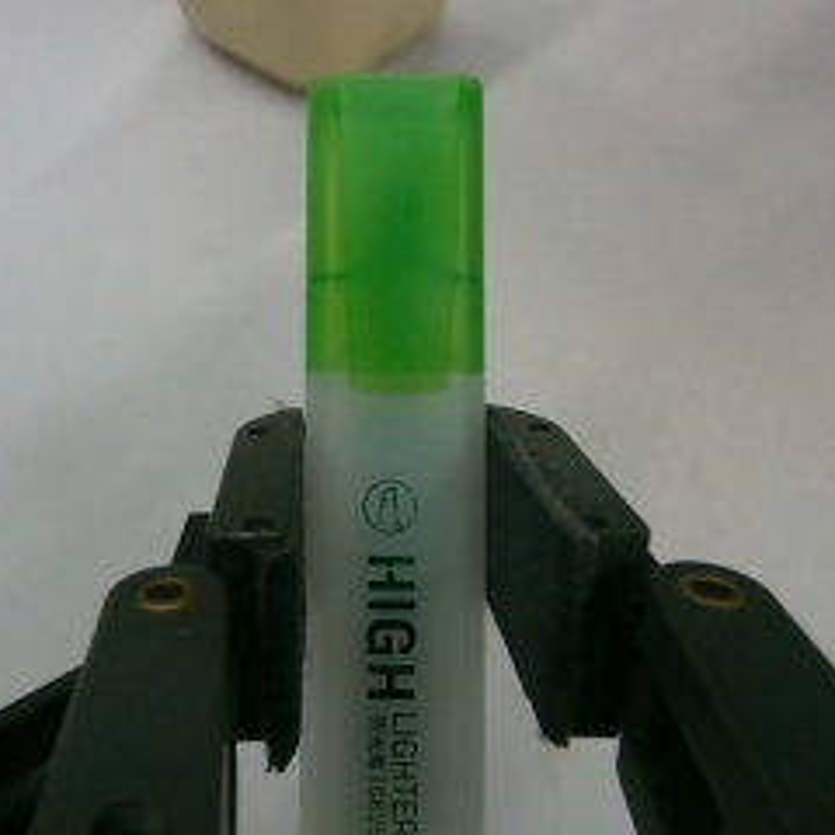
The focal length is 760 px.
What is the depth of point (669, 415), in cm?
20.9
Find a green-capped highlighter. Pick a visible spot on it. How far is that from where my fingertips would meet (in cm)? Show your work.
Where the fingertips would meet: at (394, 468), depth ~ 11.4 cm
Green-capped highlighter: at (394, 339), depth ~ 8.4 cm
Forward = object depth - fingertip depth = 8.4 - 11.4 = -3.0 cm
Right of the fingertips ~ -0.2 cm
Down from the fingertips ~ -1.6 cm
Total distance = sqrt(forward**2 + right**2 + down**2) = sqrt((-3.0)**2 + (-0.2)**2 + (-1.6)**2) = 3.4 cm
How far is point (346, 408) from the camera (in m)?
0.09
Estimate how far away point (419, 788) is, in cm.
8.7
